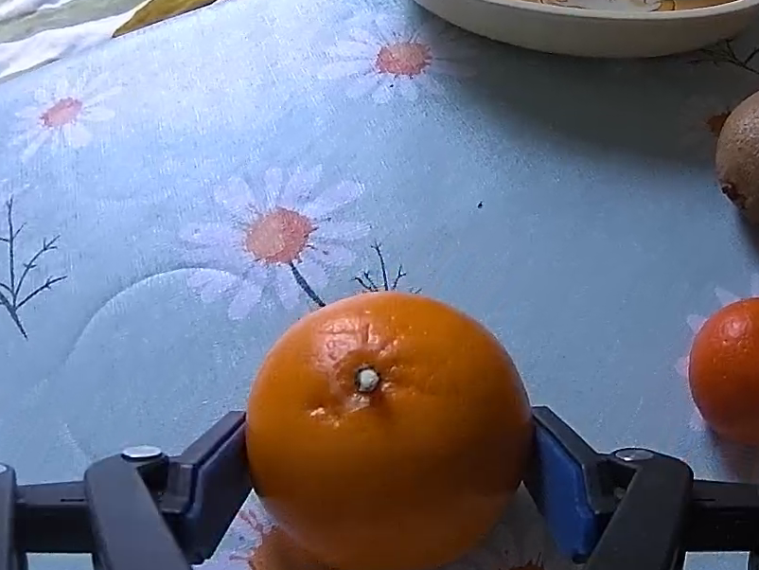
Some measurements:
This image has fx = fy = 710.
Input: How far should the jaws open to grab the large orange at (387,410)? I need it in cm.
Output: 5.5 cm
Input: depth of the large orange at (387,410)
I need it in cm.
Output: 12.3 cm
